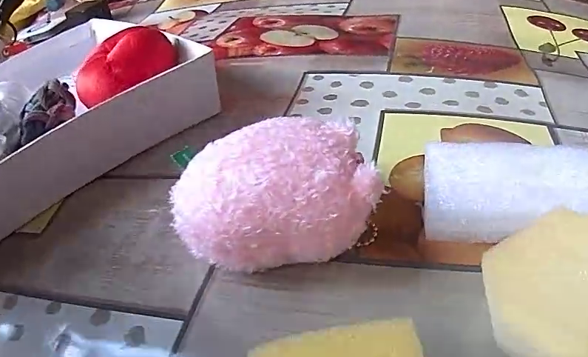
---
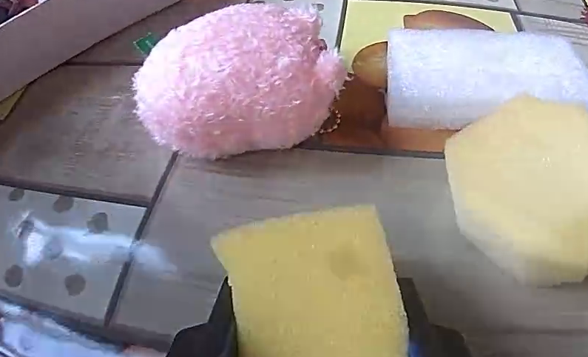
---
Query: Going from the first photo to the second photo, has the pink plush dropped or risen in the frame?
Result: Risen.
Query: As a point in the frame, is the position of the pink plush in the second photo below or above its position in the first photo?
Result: Above.
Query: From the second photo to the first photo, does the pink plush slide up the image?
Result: No.
